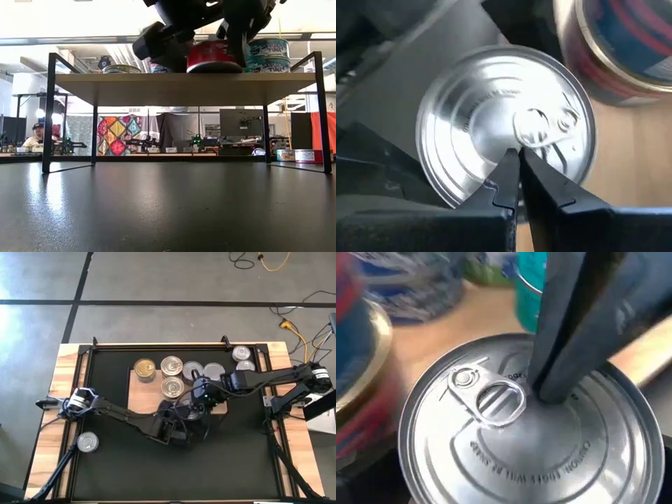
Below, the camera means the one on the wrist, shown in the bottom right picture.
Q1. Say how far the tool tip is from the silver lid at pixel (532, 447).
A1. 3.1 centimeters.

